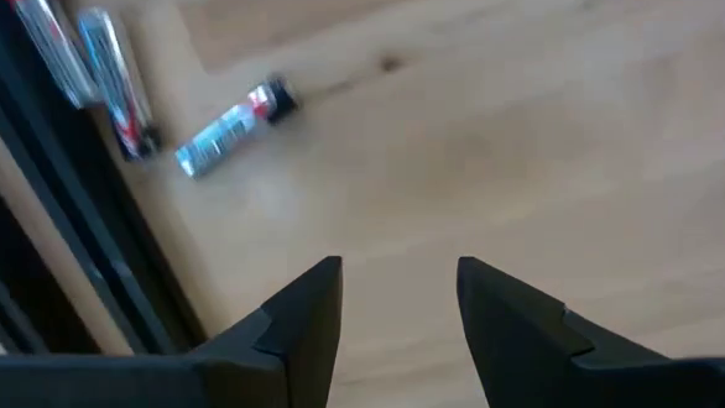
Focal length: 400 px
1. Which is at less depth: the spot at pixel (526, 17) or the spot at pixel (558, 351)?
spot at pixel (558, 351)
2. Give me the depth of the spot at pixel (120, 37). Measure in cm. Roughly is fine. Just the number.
14
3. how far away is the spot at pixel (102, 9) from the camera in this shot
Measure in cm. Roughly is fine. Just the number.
14
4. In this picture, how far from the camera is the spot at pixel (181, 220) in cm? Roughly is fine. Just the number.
17
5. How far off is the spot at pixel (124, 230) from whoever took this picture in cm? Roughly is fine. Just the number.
16
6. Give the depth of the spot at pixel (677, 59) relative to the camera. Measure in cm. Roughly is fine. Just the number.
14
